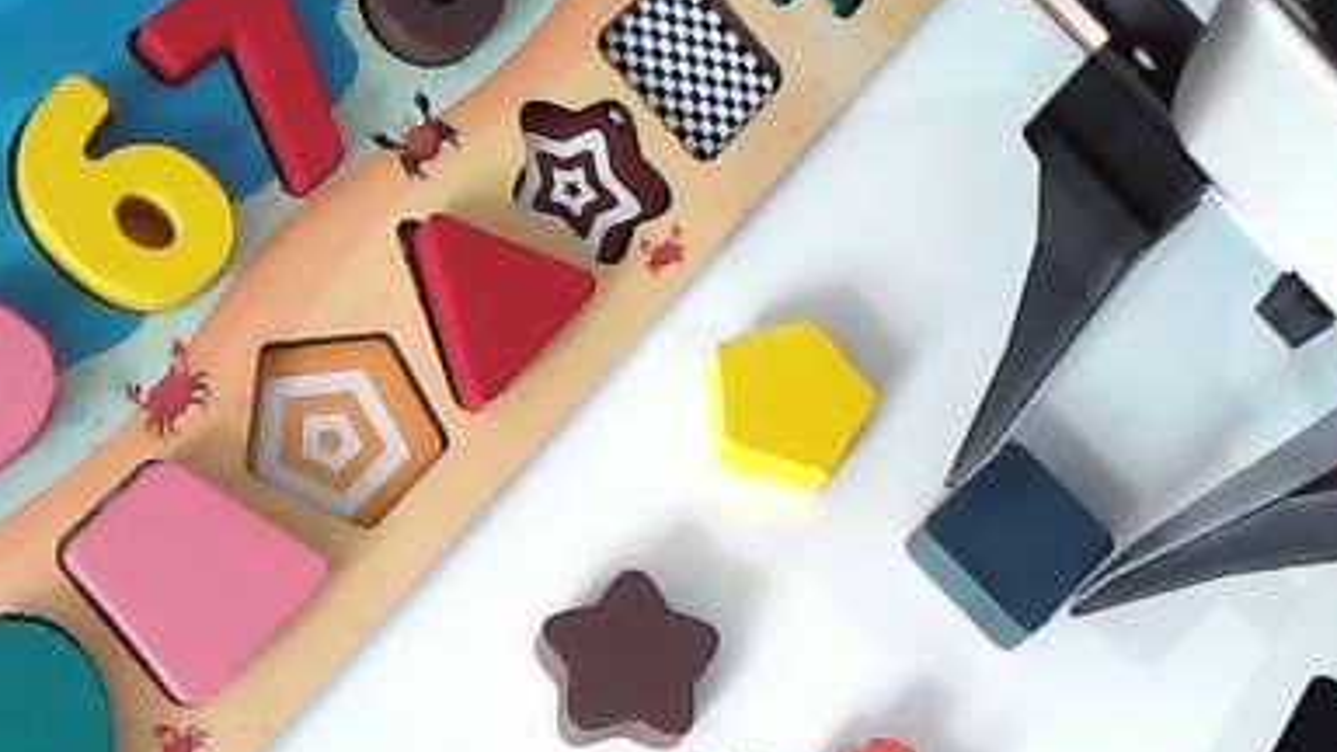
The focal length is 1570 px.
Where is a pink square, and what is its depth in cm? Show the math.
Position in the image: (196, 576)
Endpoints: (113, 492), (263, 642)
Apparent span = sqrt((263 - 113)^2 + (642 - 492)^2) = 212 px
Actual span: about 3.4 cm
Depth = focal length * actual span / apparent span = 1570 * 3.4 / 212 = 25.2 cm
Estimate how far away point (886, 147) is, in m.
0.359
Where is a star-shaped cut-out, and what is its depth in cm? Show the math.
Position in the image: (590, 175)
Endpoints: (521, 108), (643, 222)
Apparent span = sqrt((643 - 521)^2 + (222 - 108)^2) = 167 px
Actual span: about 3.2 cm
Depth = focal length * actual span / apparent span = 1570 * 3.2 / 167 = 30.1 cm
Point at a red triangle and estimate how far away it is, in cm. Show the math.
Position in the image: (492, 304)
Endpoints: (430, 320), (581, 268)
Apparent span = sqrt((581 - 430)^2 + (320 - 268)^2) = 160 px
Actual span: about 3.1 cm
Depth = focal length * actual span / apparent span = 1570 * 3.1 / 160 = 30.4 cm
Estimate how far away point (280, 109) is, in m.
0.281
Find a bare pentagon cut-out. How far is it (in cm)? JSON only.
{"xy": [342, 426], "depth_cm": 29.0}
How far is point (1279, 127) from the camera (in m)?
0.177
